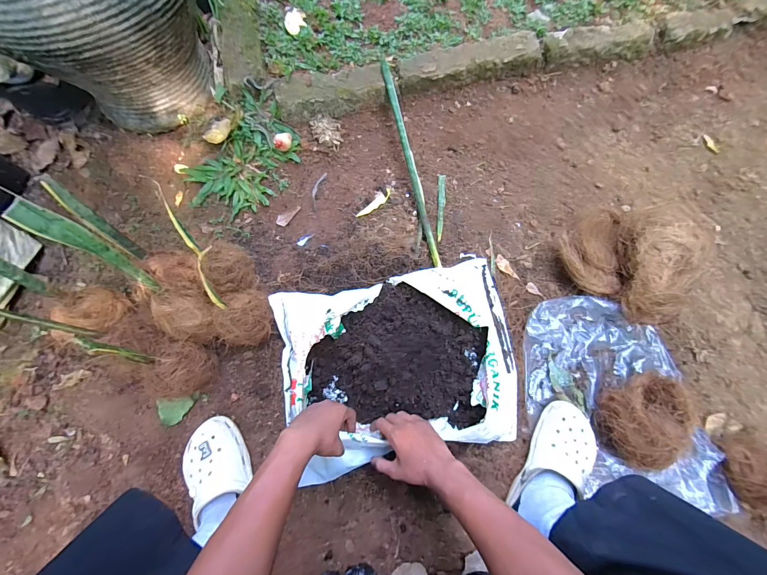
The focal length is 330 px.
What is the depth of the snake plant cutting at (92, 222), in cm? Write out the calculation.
Opposite edges: (39, 178), (141, 258)
Actual size: about 20.8 cm
Apparent size = sqrt((141 - 39)^2 + (258 - 178)^2) = 130 px
Depth = focal length * actual size / apparent size = 330 * 20.8 / 130 = 52.8 cm
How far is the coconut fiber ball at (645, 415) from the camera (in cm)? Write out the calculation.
Opposite edges: (594, 420), (697, 420)
Actual size: about 18.1 cm
Apparent size = 697 - 594 = 103 px
Depth = focal length * actual size / apparent size = 330 * 18.1 / 103 = 58.0 cm
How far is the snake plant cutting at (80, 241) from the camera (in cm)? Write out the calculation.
Opposite edges: (5, 211), (156, 282)
Actual size: about 25.7 cm
Apparent size = sqrt((156 - 5)^2 + (282 - 211)^2) = 167 px
Depth = focal length * actual size / apparent size = 330 * 25.7 / 167 = 50.8 cm
